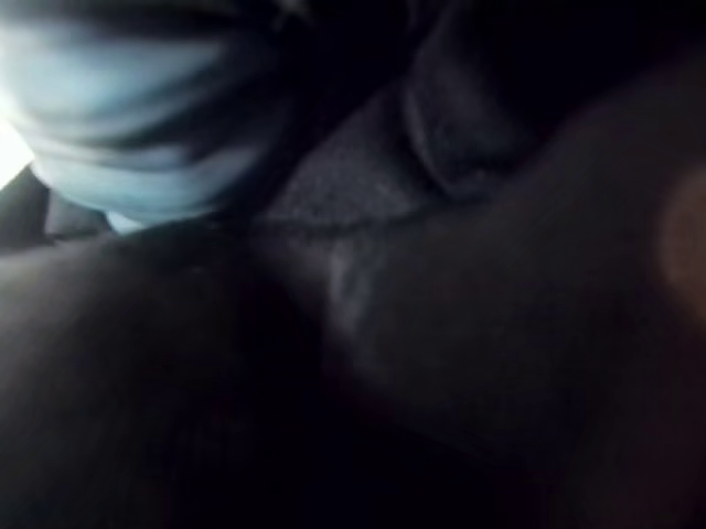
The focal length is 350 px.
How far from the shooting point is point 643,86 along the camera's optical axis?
0.222 ft

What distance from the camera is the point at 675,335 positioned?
1.88 inches

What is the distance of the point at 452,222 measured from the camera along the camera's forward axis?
62 millimetres

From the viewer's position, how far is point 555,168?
0.235ft

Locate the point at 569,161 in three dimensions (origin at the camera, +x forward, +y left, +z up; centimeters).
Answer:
(7.1, -4.7, 2.4)

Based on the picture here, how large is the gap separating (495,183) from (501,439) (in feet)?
0.170

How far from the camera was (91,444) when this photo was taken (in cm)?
4.0

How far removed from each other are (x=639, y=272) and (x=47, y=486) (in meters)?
0.082

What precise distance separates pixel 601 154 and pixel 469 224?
3.3cm

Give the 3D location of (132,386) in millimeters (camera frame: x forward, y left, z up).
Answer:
(45, 26, -14)

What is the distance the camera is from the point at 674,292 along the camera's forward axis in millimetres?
51

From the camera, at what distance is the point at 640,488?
42 mm

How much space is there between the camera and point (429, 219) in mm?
66

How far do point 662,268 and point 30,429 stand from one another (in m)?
0.087

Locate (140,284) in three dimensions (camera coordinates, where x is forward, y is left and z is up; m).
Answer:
(0.050, 0.028, -0.001)

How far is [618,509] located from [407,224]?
0.050 m

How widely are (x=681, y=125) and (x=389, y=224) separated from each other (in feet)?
0.179

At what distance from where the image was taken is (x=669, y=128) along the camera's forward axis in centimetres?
6.3
